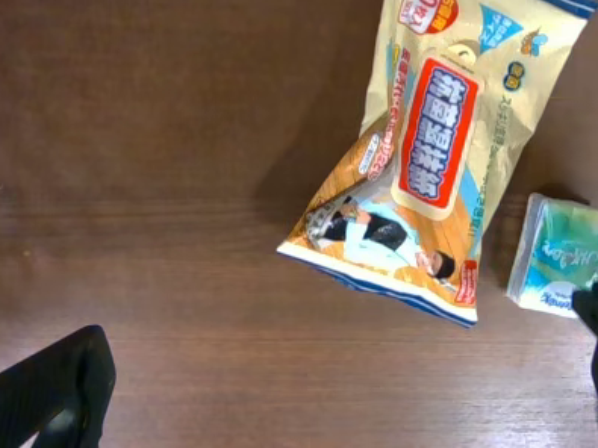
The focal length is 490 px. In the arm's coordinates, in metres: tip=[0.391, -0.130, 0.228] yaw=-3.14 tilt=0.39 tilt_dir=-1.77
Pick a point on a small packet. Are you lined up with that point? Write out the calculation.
Small packet: at (565, 236)
Where the gripper would land: (330, 210)
Gap right in the picture ≈ 0.153 m
Gap up in the picture ≈ -0.020 m
Picture right, in the arm's axes = (cos(yaw), sin(yaw)) = (cos(-3.14), sin(-3.14)) = (-1.000, -0.002)
Picture up, in the arm's axes = (-sin(yaw), cos(yaw)) = (0.002, -1.000)
Move = gap right · picture right + gap up · picture up = 0.153 · (-1.000, -0.002) + (-0.020) · (0.002, -1.000) = (-0.153, 0.020) m
New position = tip + move = (0.391, -0.130) + (-0.153, 0.020) = (0.238, -0.110) m
Distance to move = √((-0.153)² + 0.020²) = 0.154 m
Lined up (within 0.02 m)? 0.154 ≥ 0.02, so no
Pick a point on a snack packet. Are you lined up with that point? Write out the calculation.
Snack packet: at (482, 24)
Where the gripper would land: (330, 210)
Gap right in the picture ≈ 0.093 m
Gap up in the picture ≈ 0.113 m
Picture right, in the arm's axes = (cos(yaw), sin(yaw)) = (cos(-3.14), sin(-3.14)) = (-1.000, -0.002)
Picture up, in the arm's axes = (-sin(yaw), cos(yaw)) = (0.002, -1.000)
Move = gap right · picture right + gap up · picture up = 0.093 · (-1.000, -0.002) + 0.113 · (0.002, -1.000) = (-0.093, -0.113) m
New position = tip + move = (0.391, -0.130) + (-0.093, -0.113) = (0.298, -0.243) m
Distance to move = √((-0.093)² + (-0.113)²) = 0.146 m
Lined up (within 0.02 m)? 0.146 ≥ 0.02, so no
